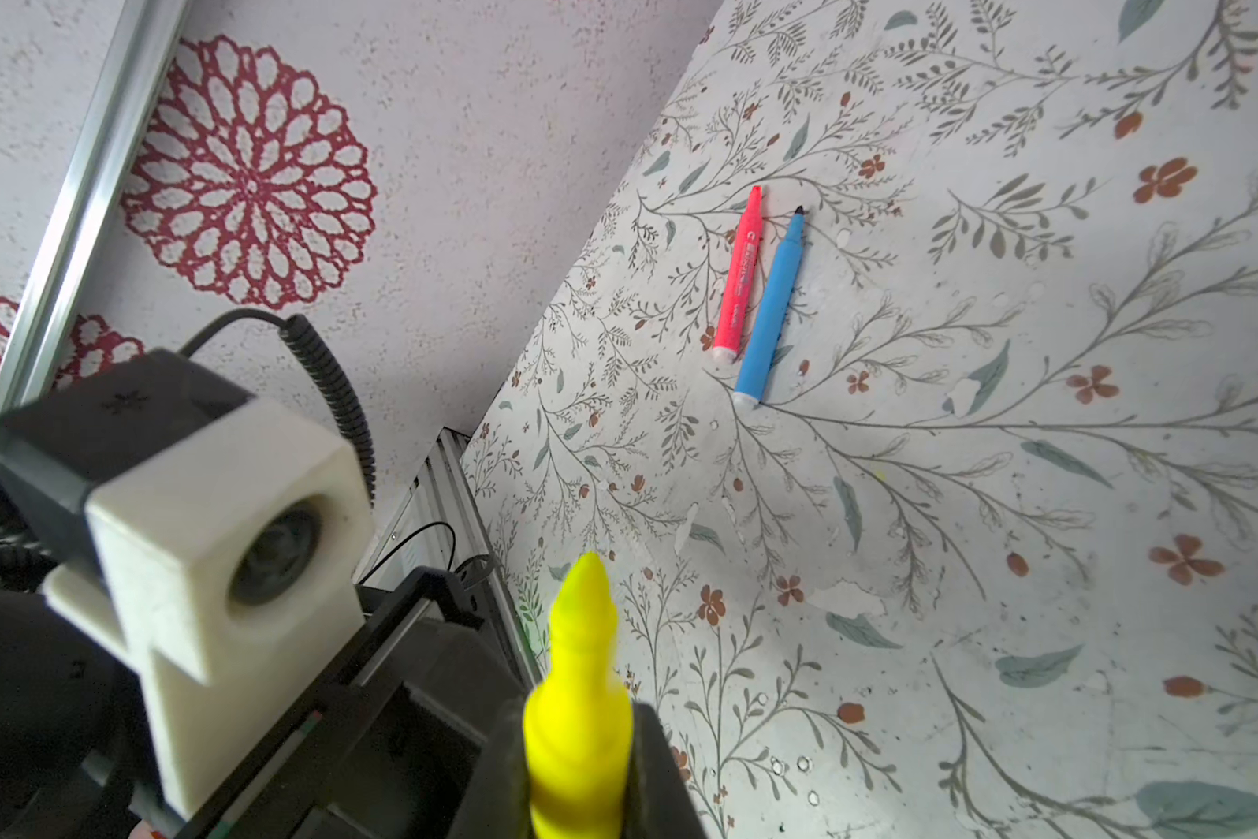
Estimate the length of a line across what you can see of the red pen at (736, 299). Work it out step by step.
Real size ≈ 12.1 cm
Endpoints: (723, 363), (759, 186)
Apparent size = √((759 - 723)² + (363 - 186)²) = 181 px
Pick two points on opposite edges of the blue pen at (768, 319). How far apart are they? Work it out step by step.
Real size ≈ 12.1 cm
Endpoints: (744, 405), (800, 207)
Apparent size = √((800 - 744)² + (405 - 207)²) = 206 px
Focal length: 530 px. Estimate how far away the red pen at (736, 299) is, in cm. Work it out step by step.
Depth = focal length · real size / apparent size = 530 · 12.1 / 181 = 35.4 cm
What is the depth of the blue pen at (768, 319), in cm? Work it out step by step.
Depth = focal length · real size / apparent size = 530 · 12.1 / 206 = 31.1 cm
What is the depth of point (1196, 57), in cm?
20.6
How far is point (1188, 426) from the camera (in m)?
0.175
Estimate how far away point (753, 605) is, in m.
0.271
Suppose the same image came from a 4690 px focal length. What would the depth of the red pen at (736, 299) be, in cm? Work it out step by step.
Depth = focal length · real size / apparent size = 4690 · 12.1 / 181 = 313.5 cm
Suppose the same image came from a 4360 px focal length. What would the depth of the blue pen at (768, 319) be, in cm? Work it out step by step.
Depth = focal length · real size / apparent size = 4360 · 12.1 / 206 = 256.1 cm
